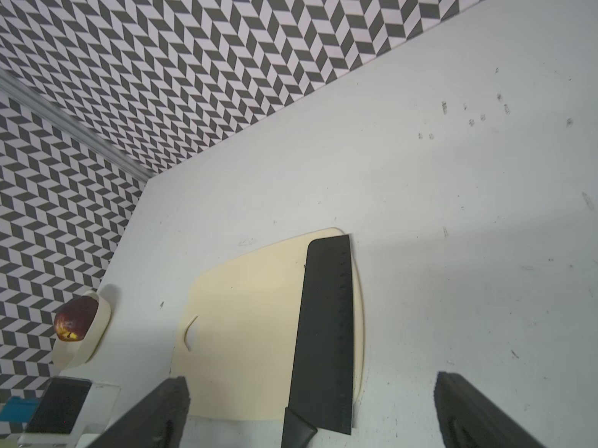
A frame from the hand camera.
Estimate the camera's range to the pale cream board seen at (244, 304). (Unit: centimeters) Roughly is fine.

33

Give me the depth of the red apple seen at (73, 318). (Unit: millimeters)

515

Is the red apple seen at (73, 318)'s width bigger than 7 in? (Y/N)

N.

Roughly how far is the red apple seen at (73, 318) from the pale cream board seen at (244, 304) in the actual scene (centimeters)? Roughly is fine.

42

